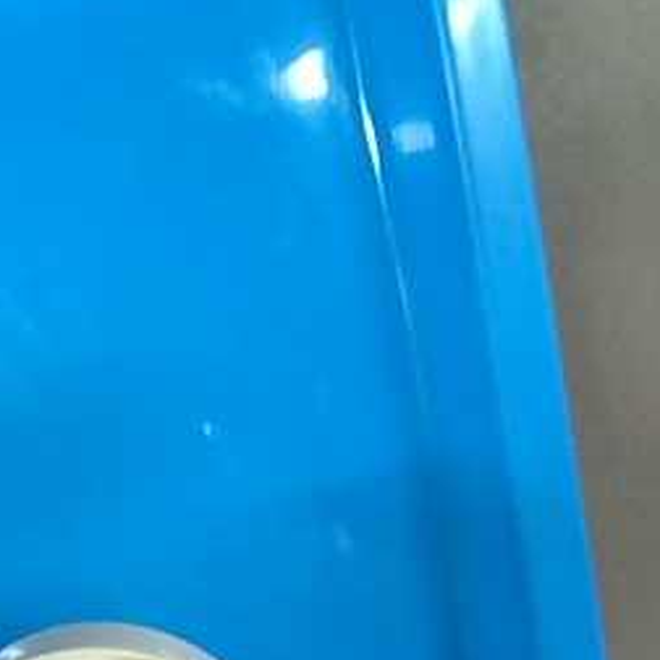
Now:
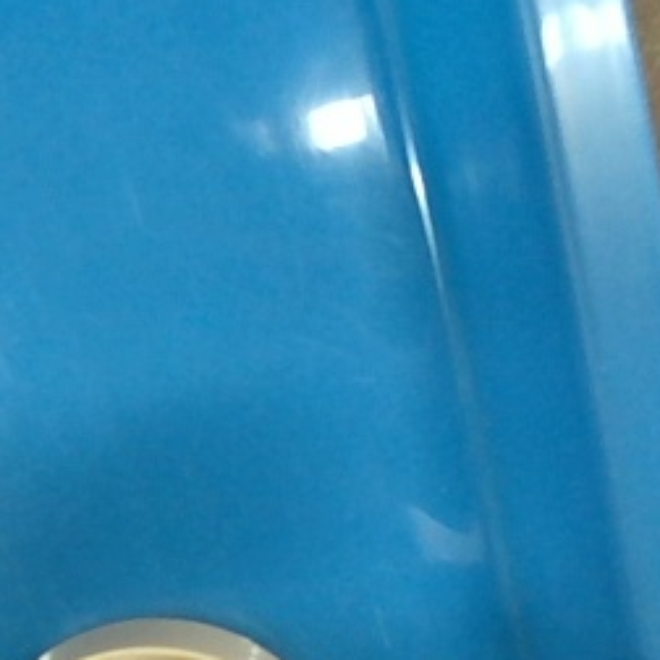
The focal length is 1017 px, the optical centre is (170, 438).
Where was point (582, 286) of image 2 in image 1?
[481, 267]
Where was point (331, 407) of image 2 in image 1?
[314, 344]
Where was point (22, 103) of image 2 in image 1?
[101, 126]
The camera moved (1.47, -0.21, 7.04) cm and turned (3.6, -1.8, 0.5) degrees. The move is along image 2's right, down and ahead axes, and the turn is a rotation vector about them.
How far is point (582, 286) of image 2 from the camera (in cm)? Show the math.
In image 1: (481, 267)
Lens distortion: small
With the camera's turn undone = (481, 267) rotated by (-3.6, 1.8, -0.5) degrees = (512, 328)
Parallax in x = 512 - 582 = -70 px
Pixels from centre = 512 - 170 = 342 px
Depth = (focal length · move right - pixels from centre · move ahead) / parallax = (1017 · 1.47 - 342 · 7.04) / (-70) = (1494.99 - 2407.68) / (-70) = -912.69 / (-70) = 13.0 cm
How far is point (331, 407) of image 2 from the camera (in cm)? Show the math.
In image 1: (314, 344)
Lens distortion: small
With the camera's turn undone = (314, 344) rotated by (-3.6, 1.8, -0.5) degrees = (346, 406)
Parallax in x = 346 - 331 = 15 px
Pixels from centre = 346 - 170 = 176 px
Depth = (focal length · move right - pixels from centre · move ahead) / parallax = (1017 · 1.47 - 176 · 7.04) / 15 = (1494.99 - 1239.04) / 15 = 255.95 / 15 = 17.1 cm
